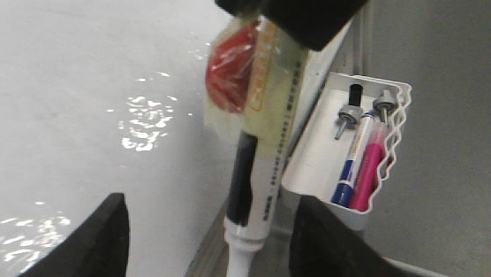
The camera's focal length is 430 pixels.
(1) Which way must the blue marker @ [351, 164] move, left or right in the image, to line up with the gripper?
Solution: left
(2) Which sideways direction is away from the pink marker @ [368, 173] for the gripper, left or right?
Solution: left
